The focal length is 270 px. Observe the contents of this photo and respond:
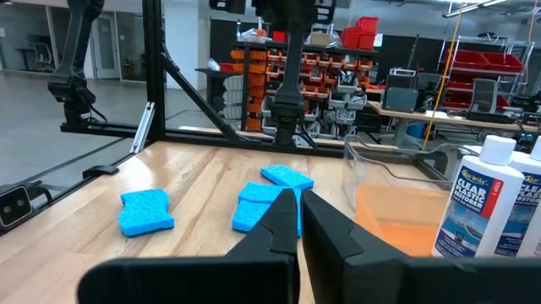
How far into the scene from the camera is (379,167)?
0.48 meters

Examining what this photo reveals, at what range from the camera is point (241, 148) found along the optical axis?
78.6 cm

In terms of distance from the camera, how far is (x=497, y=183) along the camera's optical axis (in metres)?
0.25

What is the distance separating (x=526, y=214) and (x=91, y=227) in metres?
0.51

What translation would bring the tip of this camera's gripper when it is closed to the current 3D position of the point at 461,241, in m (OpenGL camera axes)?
(0.187, -0.073, -0.174)

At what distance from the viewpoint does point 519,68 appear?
304.3 cm

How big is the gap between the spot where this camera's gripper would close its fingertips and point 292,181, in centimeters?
45.4

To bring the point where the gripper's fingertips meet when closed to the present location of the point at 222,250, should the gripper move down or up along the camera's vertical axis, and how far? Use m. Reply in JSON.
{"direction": "down", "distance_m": 0.108}

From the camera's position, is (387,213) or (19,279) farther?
(387,213)

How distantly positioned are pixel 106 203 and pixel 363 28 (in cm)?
203.0

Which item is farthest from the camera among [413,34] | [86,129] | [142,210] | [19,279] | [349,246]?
[413,34]

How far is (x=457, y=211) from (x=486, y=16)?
4732 mm

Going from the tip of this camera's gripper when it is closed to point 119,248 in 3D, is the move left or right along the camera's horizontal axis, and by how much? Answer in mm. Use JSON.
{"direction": "left", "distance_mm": 200}

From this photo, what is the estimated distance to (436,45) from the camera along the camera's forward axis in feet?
11.86

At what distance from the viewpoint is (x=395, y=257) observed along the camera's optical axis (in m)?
0.06

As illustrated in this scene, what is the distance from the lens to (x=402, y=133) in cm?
267.2

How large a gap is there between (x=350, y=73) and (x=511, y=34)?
3.27 meters

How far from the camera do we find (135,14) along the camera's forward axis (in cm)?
426.3

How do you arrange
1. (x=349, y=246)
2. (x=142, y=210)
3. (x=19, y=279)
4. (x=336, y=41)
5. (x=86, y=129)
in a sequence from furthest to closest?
(x=336, y=41) → (x=86, y=129) → (x=142, y=210) → (x=19, y=279) → (x=349, y=246)

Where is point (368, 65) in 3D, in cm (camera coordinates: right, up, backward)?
(71.7, 65.1, -202.5)

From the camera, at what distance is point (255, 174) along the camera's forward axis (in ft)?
2.02

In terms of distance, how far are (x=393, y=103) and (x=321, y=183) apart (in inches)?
77.59

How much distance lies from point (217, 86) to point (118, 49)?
9.856 ft

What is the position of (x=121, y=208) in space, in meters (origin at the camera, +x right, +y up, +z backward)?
(-0.236, -0.086, -0.429)

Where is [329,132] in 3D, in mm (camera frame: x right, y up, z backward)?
(480, 175, -2274)

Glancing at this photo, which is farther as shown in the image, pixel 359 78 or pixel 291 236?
pixel 359 78
